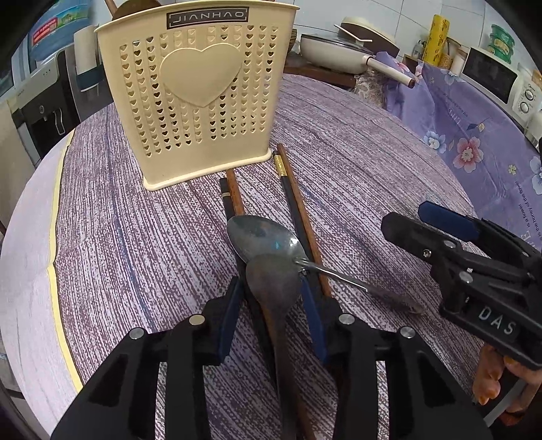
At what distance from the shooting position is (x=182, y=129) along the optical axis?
0.139 meters

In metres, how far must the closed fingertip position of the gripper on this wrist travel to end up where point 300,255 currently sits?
0.027

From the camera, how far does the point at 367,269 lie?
142 mm

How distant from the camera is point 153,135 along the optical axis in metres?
0.130

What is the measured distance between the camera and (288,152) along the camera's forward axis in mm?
216

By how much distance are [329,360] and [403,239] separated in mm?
78

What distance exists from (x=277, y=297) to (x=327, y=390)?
0.223ft

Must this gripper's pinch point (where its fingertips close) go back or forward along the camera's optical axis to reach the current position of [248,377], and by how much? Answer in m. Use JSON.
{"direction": "back", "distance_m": 0.035}

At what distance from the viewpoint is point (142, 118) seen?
0.370 ft

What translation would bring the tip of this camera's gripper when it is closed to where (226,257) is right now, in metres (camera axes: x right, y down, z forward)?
(-0.031, -0.015, 0.008)

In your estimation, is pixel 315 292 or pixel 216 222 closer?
pixel 315 292

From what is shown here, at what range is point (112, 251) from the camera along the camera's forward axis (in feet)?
0.422

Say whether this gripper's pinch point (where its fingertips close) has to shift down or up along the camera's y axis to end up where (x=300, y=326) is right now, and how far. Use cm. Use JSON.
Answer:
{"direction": "down", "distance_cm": 2.6}

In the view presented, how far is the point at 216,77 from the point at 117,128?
247 mm

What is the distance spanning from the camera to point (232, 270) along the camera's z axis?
0.439ft

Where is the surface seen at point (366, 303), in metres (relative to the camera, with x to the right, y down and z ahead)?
(0.066, 0.053, 0.127)

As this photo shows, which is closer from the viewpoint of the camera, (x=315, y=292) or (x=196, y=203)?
(x=315, y=292)

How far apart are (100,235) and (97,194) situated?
6.0 centimetres

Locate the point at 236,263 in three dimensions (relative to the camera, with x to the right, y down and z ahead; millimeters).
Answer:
(-23, 24, 136)

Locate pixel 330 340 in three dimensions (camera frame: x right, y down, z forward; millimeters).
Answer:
(23, 43, 69)

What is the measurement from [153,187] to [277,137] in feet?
0.491

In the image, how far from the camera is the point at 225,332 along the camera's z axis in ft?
0.254

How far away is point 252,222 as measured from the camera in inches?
5.23

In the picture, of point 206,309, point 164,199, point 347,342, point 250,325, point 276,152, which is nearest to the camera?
point 347,342

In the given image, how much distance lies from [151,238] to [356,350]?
15.0 centimetres

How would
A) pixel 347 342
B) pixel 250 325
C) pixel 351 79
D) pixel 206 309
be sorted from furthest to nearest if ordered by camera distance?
pixel 351 79 > pixel 250 325 > pixel 206 309 > pixel 347 342

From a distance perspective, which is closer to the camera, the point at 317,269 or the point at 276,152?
the point at 317,269
